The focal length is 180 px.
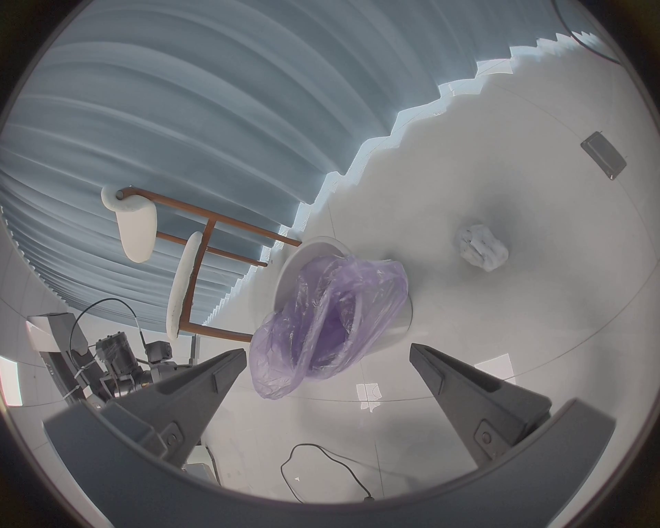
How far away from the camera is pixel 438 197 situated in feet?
1.28

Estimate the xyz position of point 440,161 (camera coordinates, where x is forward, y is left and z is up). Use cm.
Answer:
(40.1, -30.4, 28.7)

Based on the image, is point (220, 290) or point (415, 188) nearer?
point (415, 188)

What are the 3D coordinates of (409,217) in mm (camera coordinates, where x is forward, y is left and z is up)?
(439, -209, 125)

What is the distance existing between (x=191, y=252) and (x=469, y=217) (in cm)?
74.1

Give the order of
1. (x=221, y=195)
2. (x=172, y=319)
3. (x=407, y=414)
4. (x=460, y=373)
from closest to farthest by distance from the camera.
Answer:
1. (x=460, y=373)
2. (x=407, y=414)
3. (x=172, y=319)
4. (x=221, y=195)

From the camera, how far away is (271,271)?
37.30 inches

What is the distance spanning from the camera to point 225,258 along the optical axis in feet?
3.39

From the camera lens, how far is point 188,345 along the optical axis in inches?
116.22

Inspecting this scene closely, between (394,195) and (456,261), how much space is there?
0.27m

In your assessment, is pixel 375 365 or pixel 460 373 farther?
pixel 375 365

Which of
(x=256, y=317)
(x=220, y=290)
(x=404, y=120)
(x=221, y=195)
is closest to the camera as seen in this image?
(x=404, y=120)

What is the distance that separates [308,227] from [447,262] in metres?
0.59

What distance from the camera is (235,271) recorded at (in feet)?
3.70

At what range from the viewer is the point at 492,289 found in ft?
0.87

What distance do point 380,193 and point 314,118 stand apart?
0.33 metres

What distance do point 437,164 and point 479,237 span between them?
270 millimetres

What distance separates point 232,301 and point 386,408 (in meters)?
1.40

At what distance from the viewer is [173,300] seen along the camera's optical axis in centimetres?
37.9

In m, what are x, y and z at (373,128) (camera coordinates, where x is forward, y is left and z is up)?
(0.520, -0.149, 0.476)

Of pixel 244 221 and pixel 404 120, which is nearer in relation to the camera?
pixel 404 120

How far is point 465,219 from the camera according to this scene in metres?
0.33

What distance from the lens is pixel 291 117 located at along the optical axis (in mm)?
436
